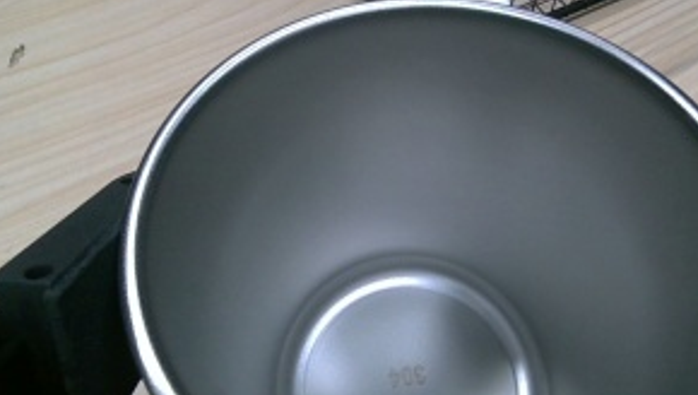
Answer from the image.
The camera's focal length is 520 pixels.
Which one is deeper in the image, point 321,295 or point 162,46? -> That's point 162,46.
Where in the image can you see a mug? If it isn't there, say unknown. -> 451,234
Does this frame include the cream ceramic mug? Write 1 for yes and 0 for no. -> 0
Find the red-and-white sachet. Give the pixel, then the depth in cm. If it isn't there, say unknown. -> unknown
